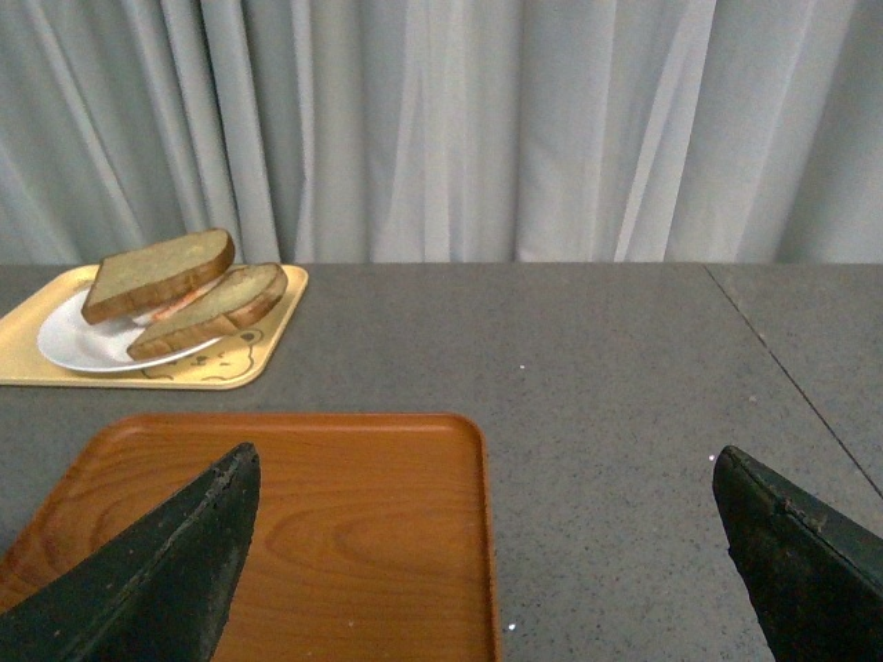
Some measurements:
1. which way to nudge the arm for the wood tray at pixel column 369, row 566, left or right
left
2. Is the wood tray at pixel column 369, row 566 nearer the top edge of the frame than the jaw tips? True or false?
false
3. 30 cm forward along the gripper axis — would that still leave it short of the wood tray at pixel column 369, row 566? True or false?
false
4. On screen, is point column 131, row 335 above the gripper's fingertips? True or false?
true
